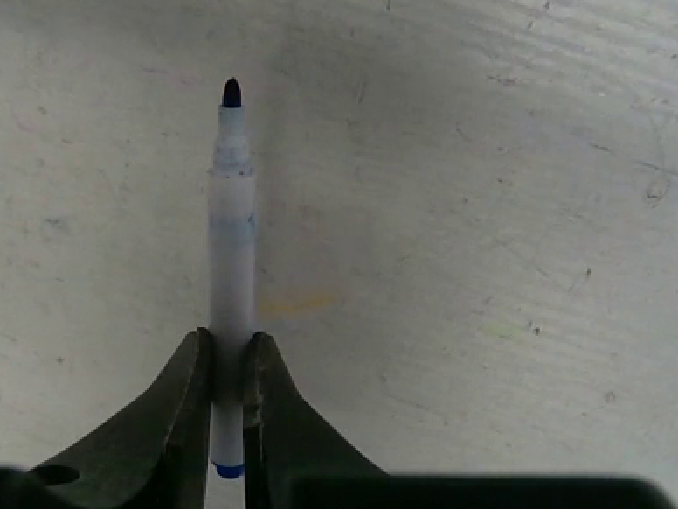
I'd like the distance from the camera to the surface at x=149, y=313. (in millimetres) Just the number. 173
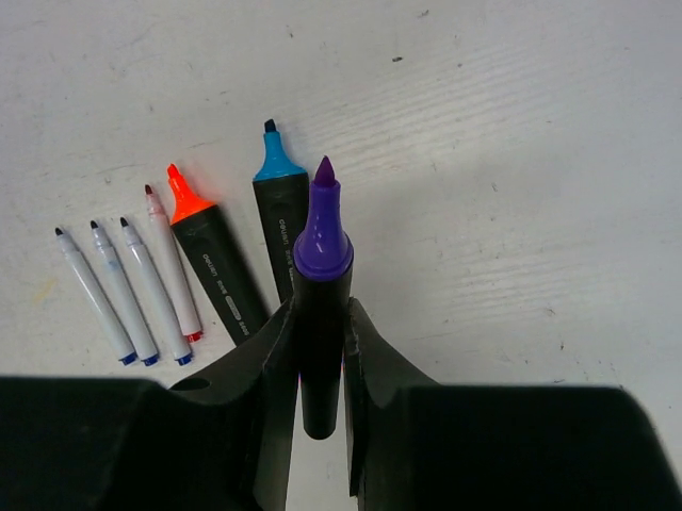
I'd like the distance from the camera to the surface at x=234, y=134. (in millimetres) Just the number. 210
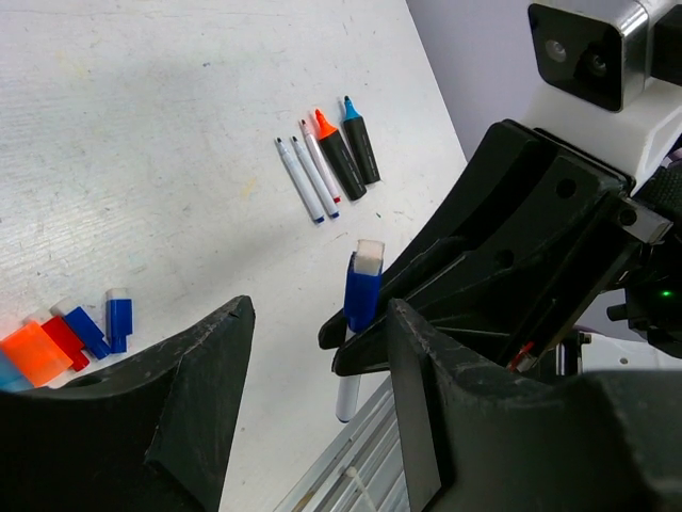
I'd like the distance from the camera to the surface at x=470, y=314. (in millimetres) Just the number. 178
